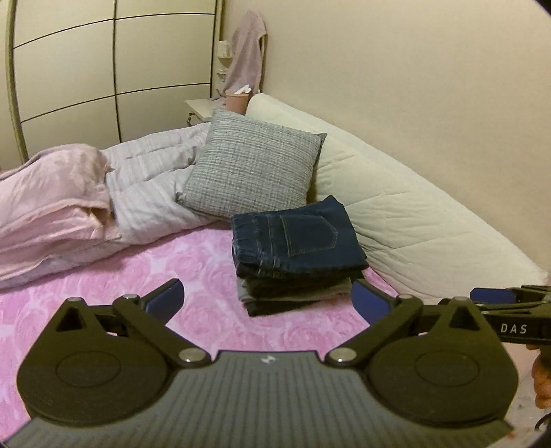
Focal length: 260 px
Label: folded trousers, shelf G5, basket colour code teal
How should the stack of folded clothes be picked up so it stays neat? Support it from underneath and keep it level.
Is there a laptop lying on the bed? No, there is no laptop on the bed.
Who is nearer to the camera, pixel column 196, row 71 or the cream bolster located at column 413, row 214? The cream bolster located at column 413, row 214
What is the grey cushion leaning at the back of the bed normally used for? It is normally used for resting your head or back on.
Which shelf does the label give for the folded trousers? Shelf G5
